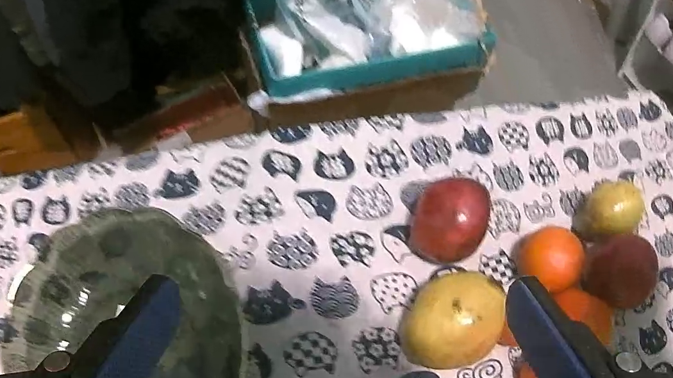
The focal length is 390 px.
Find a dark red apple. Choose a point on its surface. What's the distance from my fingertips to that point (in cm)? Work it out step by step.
Where the fingertips would meet: pixel (340, 266), depth ≈ 13.1 cm
Dark red apple: pixel (452, 210), depth ≈ 29.1 cm
Ahead = object depth − fingertip depth = 29.1 − 13.1 = 16.0 cm
Right of the fingertips ≈ 8.5 cm
Down from the fingertips ≈ 0.1 cm
Straight-line distance = √(ahead² + right² + down²) = √(16.0² + 8.5² + 0.1²) = 18.1 cm
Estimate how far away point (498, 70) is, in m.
1.060
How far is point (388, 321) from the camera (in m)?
0.293
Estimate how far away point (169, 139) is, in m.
0.668
